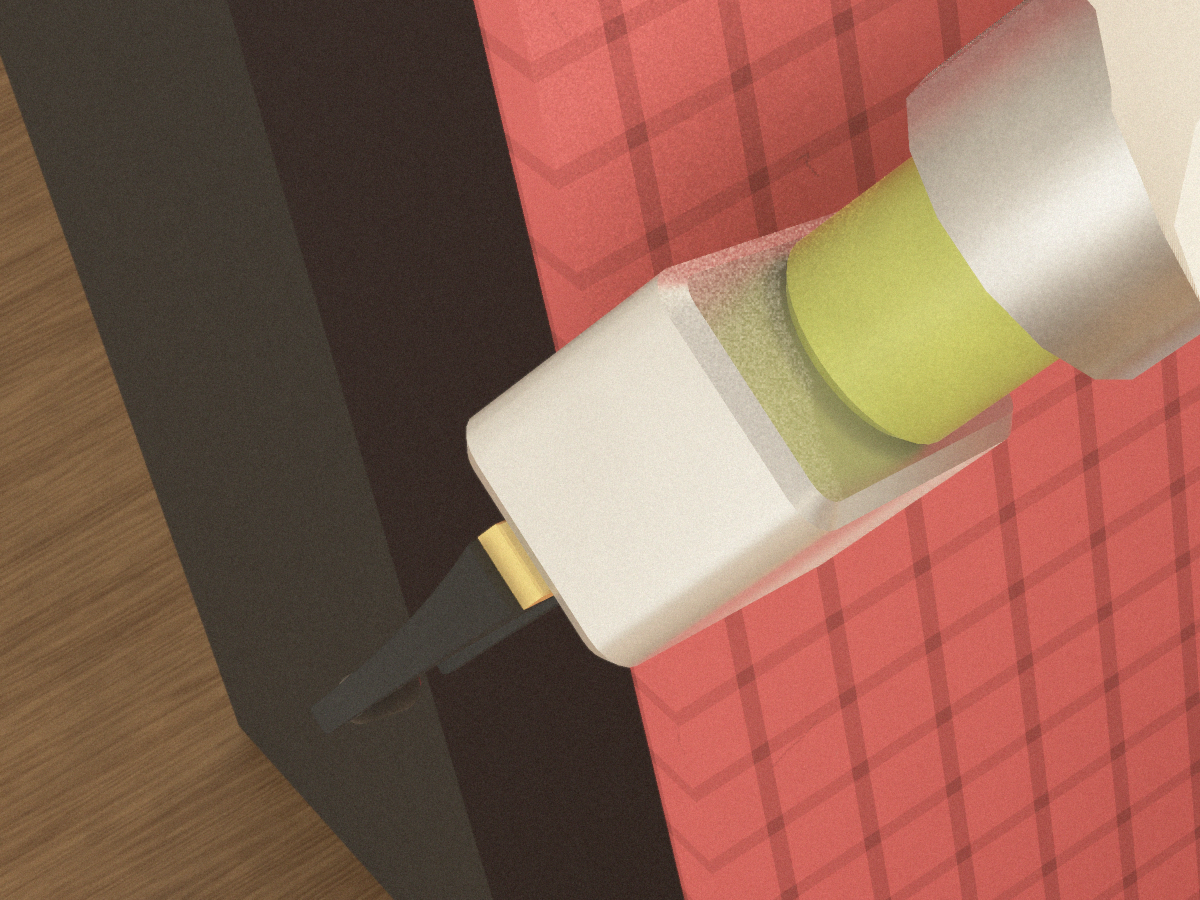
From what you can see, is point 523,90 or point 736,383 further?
point 523,90

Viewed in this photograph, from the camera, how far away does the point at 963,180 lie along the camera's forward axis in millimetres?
569

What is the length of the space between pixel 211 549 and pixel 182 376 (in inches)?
7.67

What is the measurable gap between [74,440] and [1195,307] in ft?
6.696

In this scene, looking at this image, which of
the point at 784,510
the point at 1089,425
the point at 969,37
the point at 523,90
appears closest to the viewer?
the point at 784,510

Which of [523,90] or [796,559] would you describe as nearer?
[796,559]

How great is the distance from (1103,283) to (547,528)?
0.114 m

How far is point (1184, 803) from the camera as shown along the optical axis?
0.968 meters

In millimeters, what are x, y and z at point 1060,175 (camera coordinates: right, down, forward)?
(80, -48, 559)

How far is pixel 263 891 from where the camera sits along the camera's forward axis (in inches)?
84.94

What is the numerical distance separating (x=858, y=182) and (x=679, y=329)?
0.603ft

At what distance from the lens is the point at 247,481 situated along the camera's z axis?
1.899m

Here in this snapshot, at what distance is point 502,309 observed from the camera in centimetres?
167.3

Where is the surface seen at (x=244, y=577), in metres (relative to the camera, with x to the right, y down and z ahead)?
(-0.223, 0.080, 2.029)

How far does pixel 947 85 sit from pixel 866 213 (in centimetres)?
3.1

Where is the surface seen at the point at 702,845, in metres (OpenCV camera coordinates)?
(0.027, 0.104, 0.847)

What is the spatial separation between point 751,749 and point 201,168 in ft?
2.889

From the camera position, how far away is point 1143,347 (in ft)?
1.899

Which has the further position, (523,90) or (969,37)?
(969,37)

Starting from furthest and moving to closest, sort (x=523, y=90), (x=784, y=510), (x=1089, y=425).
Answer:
(x=1089, y=425)
(x=523, y=90)
(x=784, y=510)

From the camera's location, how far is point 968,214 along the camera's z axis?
0.569 meters

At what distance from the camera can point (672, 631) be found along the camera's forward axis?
600 millimetres

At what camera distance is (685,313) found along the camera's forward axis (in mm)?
583
